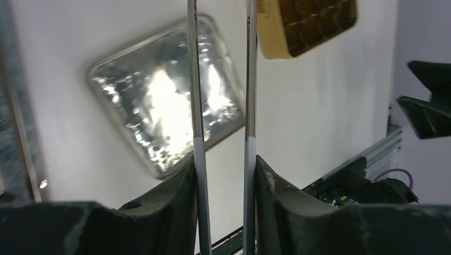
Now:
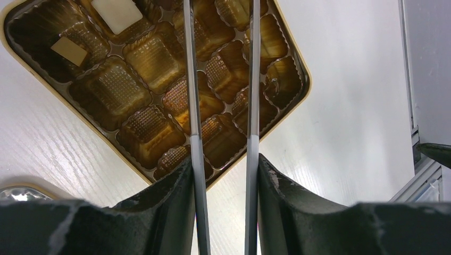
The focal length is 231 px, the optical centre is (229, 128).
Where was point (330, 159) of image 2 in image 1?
[344, 93]
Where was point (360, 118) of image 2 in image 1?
[365, 73]
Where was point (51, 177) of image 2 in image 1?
[221, 21]
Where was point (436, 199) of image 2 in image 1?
[394, 164]
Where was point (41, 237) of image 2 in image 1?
on the gripper
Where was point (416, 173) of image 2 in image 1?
[387, 136]
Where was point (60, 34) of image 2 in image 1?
out of view
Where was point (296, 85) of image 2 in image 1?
[351, 19]
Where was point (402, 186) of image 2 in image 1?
[377, 140]
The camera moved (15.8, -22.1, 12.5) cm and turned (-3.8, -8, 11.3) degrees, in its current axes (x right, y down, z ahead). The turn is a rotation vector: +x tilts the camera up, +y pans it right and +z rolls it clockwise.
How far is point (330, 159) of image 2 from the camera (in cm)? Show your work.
Same point in image 1: (344, 93)
Lens distortion: small
With the camera's turn undone = (344, 93) rotated by (3.8, 8, -11.3) degrees = (378, 46)
Shift in y = 46 - 159 = -113 px
Pixels from centre = 46 - 128 = -82 px
Depth = (focal length * move down - pixels from centre * move ahead) / shift = (231 * (-22.1) - (-82) * 12.5) / (-113) = (-5105.1 - (-1025)) / (-113) = -4080.1 / (-113) = 36.1 cm
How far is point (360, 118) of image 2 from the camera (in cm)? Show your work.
Same point in image 1: (365, 73)
Lens distortion: small
With the camera's turn undone = (365, 73) rotated by (3.8, 8, -11.3) degrees = (399, 18)
Shift in y = 18 - 118 = -100 px
Pixels from centre = 18 - 128 = -110 px
Depth = (focal length * move down - pixels from centre * move ahead) / shift = (231 * (-22.1) - (-110) * 12.5) / (-100) = (-5105.1 - (-1375)) / (-100) = -3730.1 / (-100) = 37.3 cm
